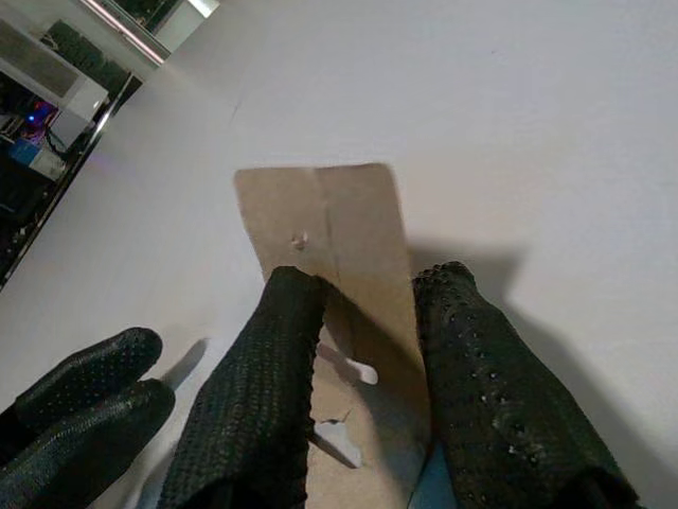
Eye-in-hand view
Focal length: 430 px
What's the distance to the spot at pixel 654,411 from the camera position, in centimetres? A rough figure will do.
Maybe 8 centimetres.
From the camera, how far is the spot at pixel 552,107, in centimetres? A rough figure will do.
13 centimetres.
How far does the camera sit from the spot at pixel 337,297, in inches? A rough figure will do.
Roughly 4 inches.
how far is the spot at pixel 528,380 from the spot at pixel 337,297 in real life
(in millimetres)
That's roughly 47 millimetres.
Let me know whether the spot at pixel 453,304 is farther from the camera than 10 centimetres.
No
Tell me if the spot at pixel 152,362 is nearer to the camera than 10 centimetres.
No
